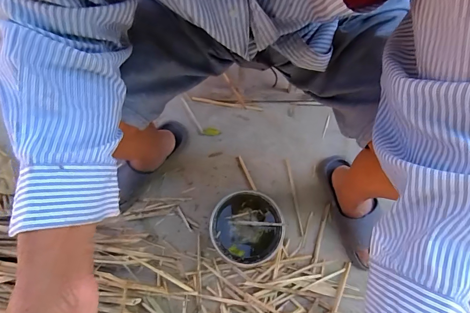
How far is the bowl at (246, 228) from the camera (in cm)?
75.9
